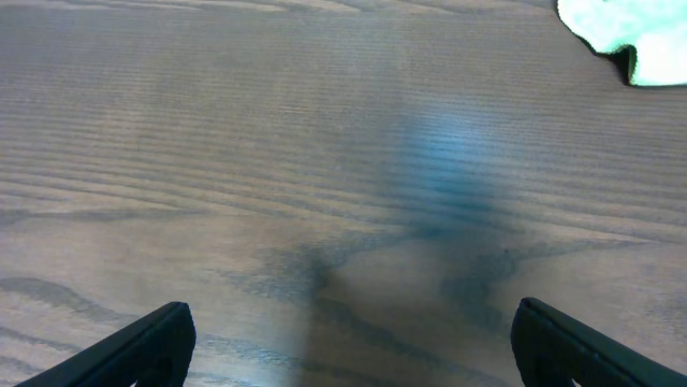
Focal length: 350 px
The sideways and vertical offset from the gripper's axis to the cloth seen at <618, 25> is 7.8 inches to the right and 2.8 inches up.
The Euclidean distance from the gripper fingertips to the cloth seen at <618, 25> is 11.7 inches.
